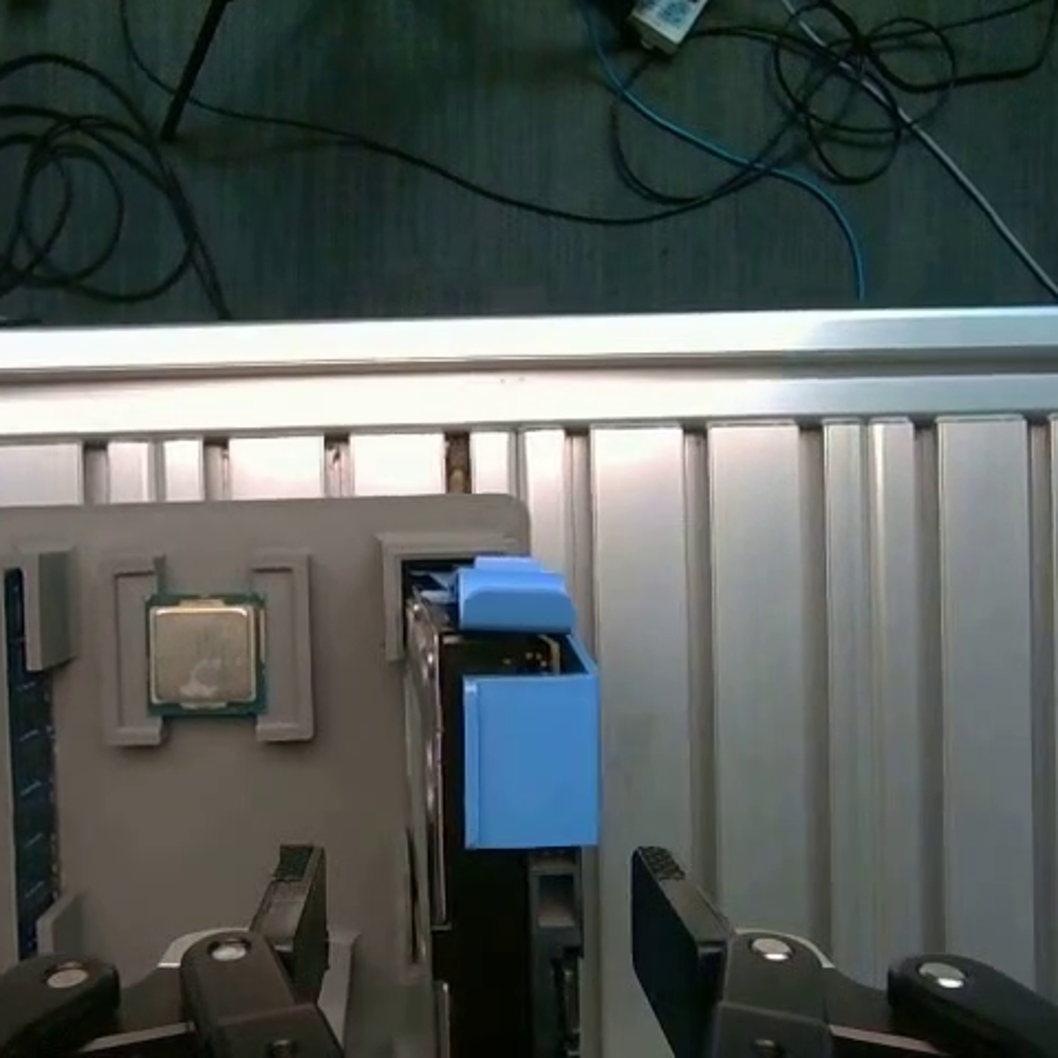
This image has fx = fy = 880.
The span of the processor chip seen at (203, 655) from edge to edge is 3.5 cm.
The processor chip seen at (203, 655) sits 26.8 cm from the camera.
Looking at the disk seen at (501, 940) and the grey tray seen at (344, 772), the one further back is the grey tray.
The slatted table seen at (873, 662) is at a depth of 29.7 cm.
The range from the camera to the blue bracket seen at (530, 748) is 13.1 cm.
